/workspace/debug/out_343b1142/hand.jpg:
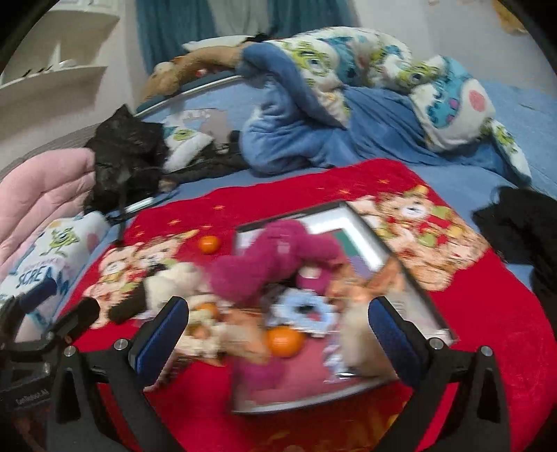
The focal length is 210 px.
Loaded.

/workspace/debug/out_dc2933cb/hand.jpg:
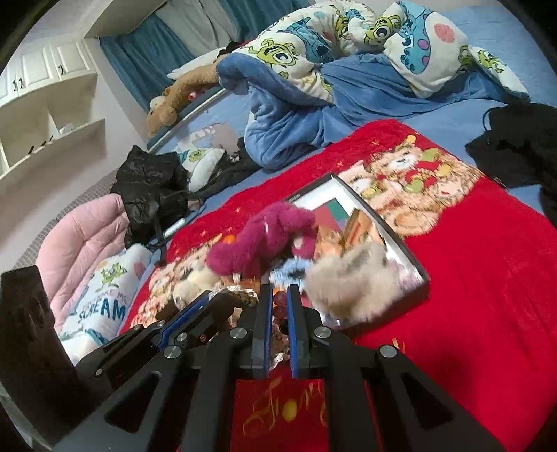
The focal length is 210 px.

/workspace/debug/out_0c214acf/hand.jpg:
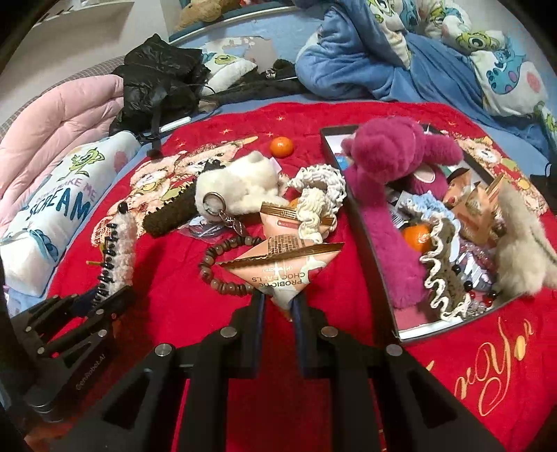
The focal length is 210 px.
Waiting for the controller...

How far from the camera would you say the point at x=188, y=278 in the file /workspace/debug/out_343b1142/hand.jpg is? I'd estimate 285 mm.
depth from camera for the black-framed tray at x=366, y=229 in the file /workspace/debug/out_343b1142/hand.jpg The camera is 320 mm from the black-framed tray at x=366, y=229 in the file /workspace/debug/out_343b1142/hand.jpg.
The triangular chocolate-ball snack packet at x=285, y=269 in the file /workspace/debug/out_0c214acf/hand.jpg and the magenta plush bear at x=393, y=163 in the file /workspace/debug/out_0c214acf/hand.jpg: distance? Straight line: 95 mm.
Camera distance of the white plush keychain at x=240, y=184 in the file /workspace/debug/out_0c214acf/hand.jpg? Its depth is about 217 mm.
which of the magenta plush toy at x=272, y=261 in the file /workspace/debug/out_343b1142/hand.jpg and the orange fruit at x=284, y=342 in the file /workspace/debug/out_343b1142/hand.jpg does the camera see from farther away It would be the magenta plush toy.
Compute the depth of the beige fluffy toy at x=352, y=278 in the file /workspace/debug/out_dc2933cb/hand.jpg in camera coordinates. The camera is 174 mm from the beige fluffy toy at x=352, y=278 in the file /workspace/debug/out_dc2933cb/hand.jpg.
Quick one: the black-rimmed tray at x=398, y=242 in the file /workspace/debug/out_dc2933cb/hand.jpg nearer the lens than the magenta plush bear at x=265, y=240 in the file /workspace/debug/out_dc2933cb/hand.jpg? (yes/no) yes
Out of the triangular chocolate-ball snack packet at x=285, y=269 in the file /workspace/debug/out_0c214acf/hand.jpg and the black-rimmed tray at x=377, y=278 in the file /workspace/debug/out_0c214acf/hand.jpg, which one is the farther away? Looks like the black-rimmed tray.
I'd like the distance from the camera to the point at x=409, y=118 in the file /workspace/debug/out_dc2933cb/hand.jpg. Its depth is about 526 mm.
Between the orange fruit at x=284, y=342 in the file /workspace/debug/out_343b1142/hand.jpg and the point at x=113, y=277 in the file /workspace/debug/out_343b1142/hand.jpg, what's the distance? My estimate is 429 mm.
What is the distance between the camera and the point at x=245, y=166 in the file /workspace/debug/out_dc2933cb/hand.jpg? About 971 mm from the camera.
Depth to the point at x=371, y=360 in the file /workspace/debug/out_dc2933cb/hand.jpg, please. About 67 mm.
